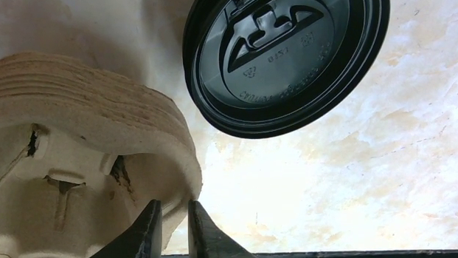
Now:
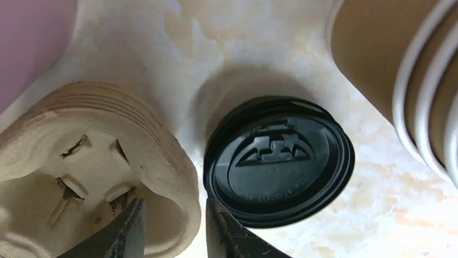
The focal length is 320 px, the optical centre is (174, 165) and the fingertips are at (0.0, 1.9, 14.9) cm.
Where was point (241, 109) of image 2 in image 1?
out of view
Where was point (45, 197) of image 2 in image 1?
[40, 202]
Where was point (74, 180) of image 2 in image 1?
[61, 171]
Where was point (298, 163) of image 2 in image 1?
[307, 28]
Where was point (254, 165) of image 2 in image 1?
[251, 59]
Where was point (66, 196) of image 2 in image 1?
[63, 190]
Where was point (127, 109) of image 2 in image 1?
[25, 82]
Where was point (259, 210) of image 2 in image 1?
[287, 108]
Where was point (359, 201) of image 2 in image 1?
[424, 35]
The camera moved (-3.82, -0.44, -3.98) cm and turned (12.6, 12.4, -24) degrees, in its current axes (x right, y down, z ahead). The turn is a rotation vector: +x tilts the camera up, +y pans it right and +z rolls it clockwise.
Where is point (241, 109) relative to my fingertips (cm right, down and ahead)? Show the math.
In image 1: out of view, so can't triangulate
Estimated depth ≈ 19.6 cm
Right of the camera = (x - centre x) × depth / focal length = (241 - 174) × 19.6 / 320 = 4.1 cm
Down from the camera = (y - centre y) × depth / focal length = (109 - 165) × 19.6 / 320 = -3.4 cm
Offset = (right, down, depth) - fingertips = (4.1, -3.4, 19.6) - (0.0, 1.9, 14.9) = (4.1, -5.3, 4.7) cm
Between the fingers? no
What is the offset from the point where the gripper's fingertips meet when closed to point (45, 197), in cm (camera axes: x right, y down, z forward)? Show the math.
In image 1: (40, 202)
Lens distortion: small
Corrected for the turn = (40, 202) rotated by (-12.6, -12.4, 24) degrees = (-76, 199)
Disparity in x = -76 - 45 = -121 px
Pixels from centre = -76 - 174 = -250 px
Depth = (focal length × move right - pixels from centre × move ahead) / disparity = (320 × (-3.82) - (-250) × (-3.98)) / (-121) = (-1222.4 - 995) / (-121) = -2217.4 / (-121) = 18.3 cm
Right of the camera = (x - centre x) × depth / focal length = (45 - 174) × 18.3 / 320 = -7.4 cm
Down from the camera = (y - centre y) × depth / focal length = (197 - 165) × 18.3 / 320 = 1.8 cm
Offset = (right, down, depth) - fingertips = (-7.4, 1.8, 18.3) - (0.0, 1.9, 14.9) = (-7.4, -0.1, 3.4) cm
Between the fingers? no
